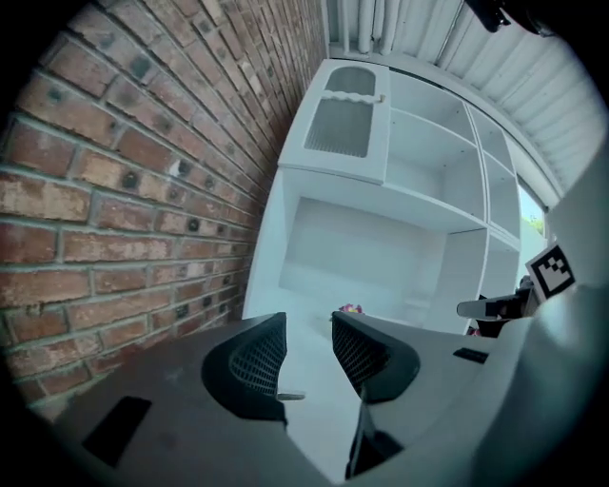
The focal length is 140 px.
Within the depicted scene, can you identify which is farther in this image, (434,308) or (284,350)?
(434,308)

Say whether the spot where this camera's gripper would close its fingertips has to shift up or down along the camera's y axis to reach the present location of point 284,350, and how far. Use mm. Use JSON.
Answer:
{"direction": "down", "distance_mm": 28}

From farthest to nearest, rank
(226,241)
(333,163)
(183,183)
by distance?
1. (226,241)
2. (333,163)
3. (183,183)

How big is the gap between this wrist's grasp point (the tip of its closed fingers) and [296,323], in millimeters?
453

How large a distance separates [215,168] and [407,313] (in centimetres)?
95.9

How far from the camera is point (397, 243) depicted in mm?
624

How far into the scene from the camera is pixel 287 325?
460 millimetres

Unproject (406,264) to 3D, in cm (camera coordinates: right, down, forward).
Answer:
(47.9, 10.4, 61.2)

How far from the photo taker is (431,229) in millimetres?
508

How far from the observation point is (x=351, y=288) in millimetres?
649

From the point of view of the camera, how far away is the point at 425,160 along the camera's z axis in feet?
1.598

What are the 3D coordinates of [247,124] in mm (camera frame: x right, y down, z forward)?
(-181, -364, 344)

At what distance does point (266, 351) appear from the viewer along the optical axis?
2.85 inches

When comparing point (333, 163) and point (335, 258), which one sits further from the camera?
point (335, 258)

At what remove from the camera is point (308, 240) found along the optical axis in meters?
0.691

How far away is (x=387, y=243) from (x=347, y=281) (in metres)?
0.260

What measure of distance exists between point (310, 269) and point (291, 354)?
399 millimetres

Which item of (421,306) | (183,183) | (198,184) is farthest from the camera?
(421,306)

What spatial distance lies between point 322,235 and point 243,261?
0.372m

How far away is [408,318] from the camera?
0.592 metres

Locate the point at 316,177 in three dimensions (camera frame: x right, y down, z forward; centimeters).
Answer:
(2.6, -19.3, 39.7)

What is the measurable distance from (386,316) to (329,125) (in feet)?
2.709

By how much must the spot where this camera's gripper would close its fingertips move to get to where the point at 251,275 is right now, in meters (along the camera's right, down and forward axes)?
(-0.165, 0.037, 0.276)

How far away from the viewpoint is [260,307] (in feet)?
1.528

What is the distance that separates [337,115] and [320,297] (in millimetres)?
732

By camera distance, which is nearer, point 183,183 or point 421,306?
point 183,183

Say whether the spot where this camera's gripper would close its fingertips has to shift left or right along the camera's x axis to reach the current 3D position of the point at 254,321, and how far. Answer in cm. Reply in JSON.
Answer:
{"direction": "left", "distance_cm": 4.1}
